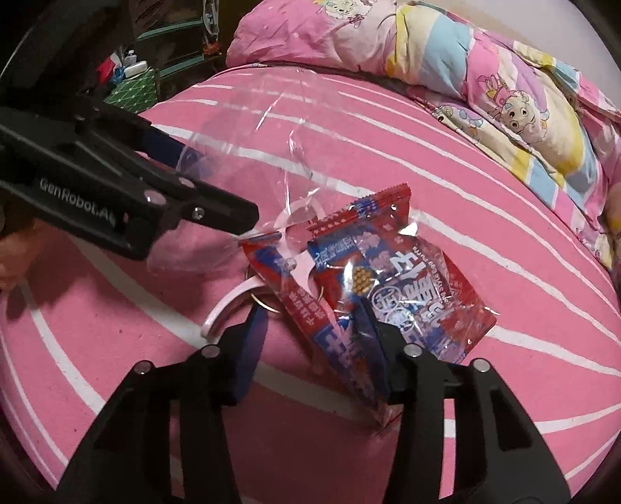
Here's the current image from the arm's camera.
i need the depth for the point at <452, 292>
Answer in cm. Roughly 10.9cm from the viewpoint.
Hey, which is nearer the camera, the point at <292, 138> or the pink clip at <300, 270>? The closer one is the pink clip at <300, 270>.
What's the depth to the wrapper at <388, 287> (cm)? Roughly 10.6cm.
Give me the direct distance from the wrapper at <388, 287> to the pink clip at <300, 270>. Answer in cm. It's about 4.2cm.
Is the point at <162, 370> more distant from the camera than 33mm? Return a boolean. True
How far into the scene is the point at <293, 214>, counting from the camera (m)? Roughly 0.144m.
